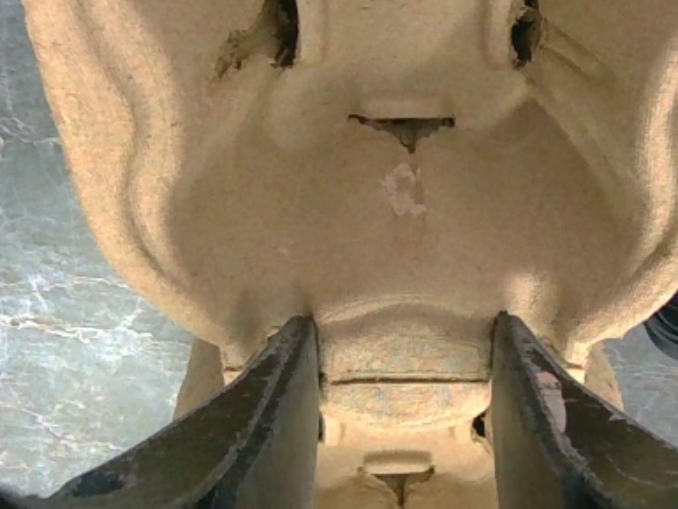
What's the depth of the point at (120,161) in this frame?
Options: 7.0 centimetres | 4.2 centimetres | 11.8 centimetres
11.8 centimetres
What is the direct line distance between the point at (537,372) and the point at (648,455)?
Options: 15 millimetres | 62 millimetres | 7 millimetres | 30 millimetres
30 millimetres
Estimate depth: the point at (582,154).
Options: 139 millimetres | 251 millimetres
139 millimetres
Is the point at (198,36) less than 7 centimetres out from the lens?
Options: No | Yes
No
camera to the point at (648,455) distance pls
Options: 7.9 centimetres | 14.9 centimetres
7.9 centimetres
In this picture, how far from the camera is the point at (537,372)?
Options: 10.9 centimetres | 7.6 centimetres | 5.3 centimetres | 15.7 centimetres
10.9 centimetres
